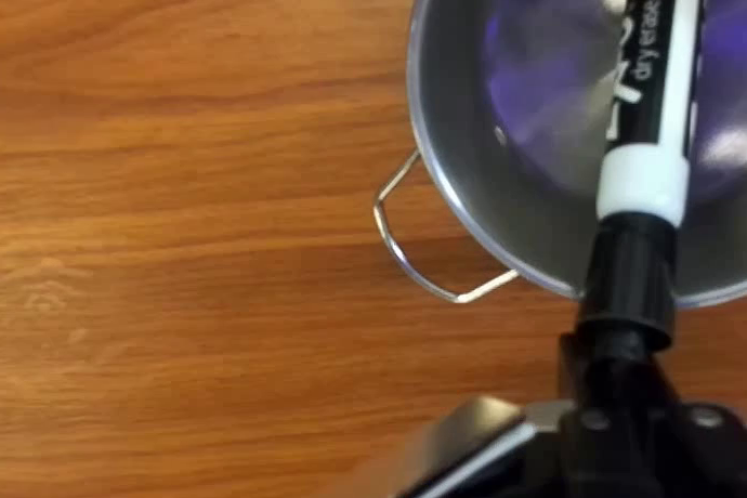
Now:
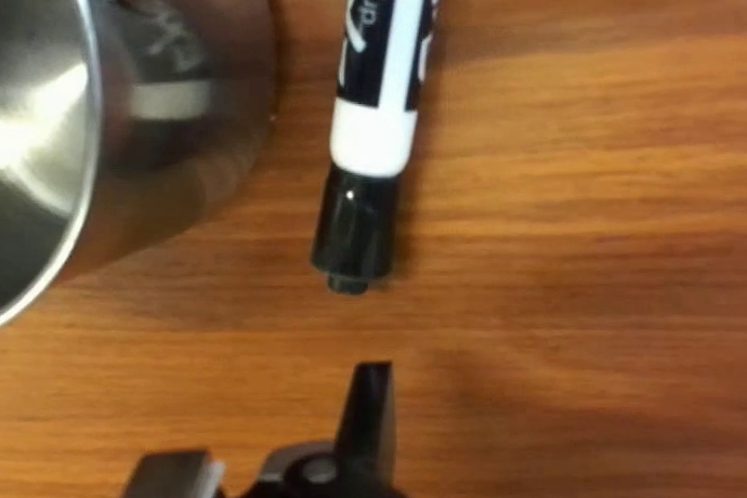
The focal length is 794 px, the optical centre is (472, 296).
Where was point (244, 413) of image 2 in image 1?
[720, 373]
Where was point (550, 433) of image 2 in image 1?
out of view
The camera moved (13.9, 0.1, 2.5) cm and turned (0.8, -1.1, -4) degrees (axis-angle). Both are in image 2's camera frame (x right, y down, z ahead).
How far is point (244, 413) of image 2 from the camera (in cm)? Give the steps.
Match in image 1: (720, 373)
Lens distortion: small
With the camera's turn undone = (720, 373) rotated by (-0.8, 1.1, 4) degrees = (731, 402)
Parallax in x = 731 - 244 = 487 px
Pixels from centre = 731 - 472 = 259 px
Depth = (focal length * move right - pixels from centre * move ahead) / parallax = (794 * 13.9 - 259 * 2.5) / 487 = (11036.6 - 647.5) / 487 = 10389.1 / 487 = 21.3 cm
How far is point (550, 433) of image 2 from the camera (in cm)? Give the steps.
Match in image 1: out of view, so can't triangulate
Depth by eye: about 19.5 cm
